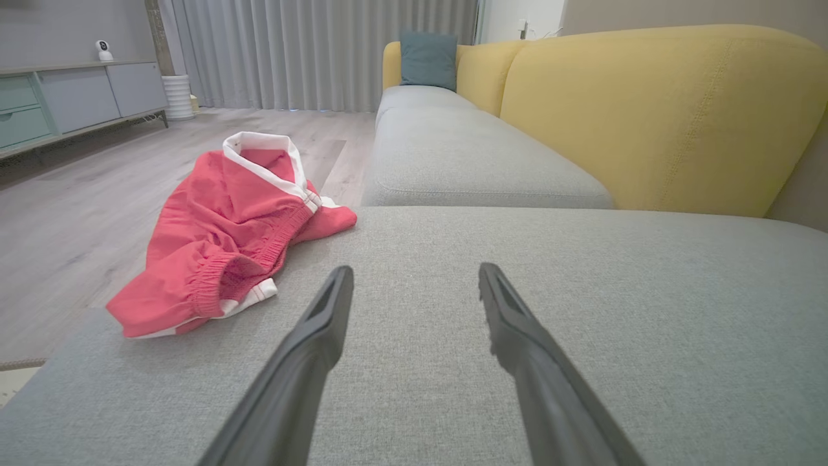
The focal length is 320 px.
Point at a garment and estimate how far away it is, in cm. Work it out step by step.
Position in the image: (226, 236)
Edges: (122, 326), (303, 168)
Span in the image = sqrt((303 - 122)**2 + (326 - 168)**2) = 240 px
Real span ~ 22.4 cm
Distance = focal length * real span / span in the image = 320 * 22.4 / 240 = 29.9 cm
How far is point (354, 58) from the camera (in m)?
3.310
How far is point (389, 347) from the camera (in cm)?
24.4
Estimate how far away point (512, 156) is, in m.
0.783
